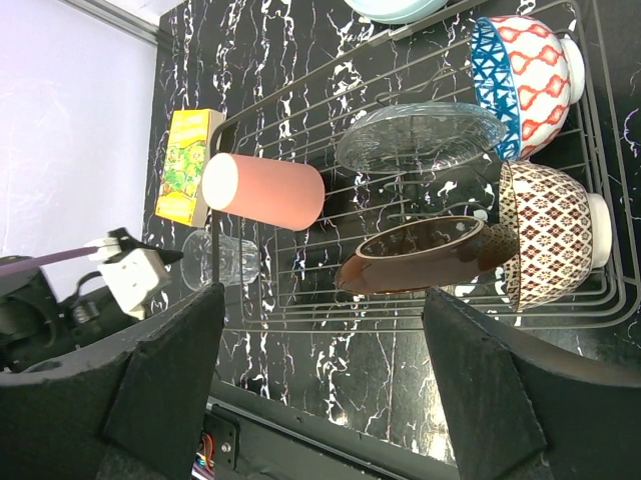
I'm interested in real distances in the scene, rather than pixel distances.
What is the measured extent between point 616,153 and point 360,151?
21.8cm

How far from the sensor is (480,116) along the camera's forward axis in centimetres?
29.4

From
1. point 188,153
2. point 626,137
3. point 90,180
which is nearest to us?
point 626,137

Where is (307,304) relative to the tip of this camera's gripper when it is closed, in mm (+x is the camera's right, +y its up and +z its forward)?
(-20, -61, 377)

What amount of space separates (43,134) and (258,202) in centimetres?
56.7

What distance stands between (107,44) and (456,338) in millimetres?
956

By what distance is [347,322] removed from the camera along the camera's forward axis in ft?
1.595

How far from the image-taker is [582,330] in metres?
0.336

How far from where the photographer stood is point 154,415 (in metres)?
0.090

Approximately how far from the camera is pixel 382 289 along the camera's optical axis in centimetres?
29.6

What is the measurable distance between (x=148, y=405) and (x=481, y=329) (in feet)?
0.264

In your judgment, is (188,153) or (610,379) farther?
(188,153)

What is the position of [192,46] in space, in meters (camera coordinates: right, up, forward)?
(-0.252, 0.379, 0.744)

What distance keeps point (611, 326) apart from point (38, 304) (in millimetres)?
504

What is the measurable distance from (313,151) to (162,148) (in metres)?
0.402

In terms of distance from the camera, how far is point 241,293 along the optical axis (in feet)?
1.949

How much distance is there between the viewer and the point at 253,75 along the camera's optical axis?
2.057ft

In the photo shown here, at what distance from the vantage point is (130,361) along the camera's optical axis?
0.263 ft

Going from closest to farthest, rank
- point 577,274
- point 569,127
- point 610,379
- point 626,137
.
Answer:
point 610,379 < point 577,274 < point 626,137 < point 569,127

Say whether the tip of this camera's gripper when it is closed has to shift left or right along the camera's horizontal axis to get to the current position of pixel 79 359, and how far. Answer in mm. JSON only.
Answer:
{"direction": "left", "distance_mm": 49}

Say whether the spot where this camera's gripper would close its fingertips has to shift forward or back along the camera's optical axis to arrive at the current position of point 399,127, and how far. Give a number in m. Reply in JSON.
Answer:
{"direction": "forward", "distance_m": 0.163}

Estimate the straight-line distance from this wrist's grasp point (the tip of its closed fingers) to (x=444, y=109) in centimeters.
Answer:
20.9

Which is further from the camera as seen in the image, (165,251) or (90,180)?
(90,180)

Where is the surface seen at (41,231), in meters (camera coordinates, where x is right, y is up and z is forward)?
(-0.531, 0.024, 0.728)

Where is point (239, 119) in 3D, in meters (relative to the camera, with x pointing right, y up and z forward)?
(-0.137, 0.203, 0.635)

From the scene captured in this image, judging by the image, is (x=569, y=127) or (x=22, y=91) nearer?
(x=569, y=127)

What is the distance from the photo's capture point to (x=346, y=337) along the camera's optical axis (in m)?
0.486
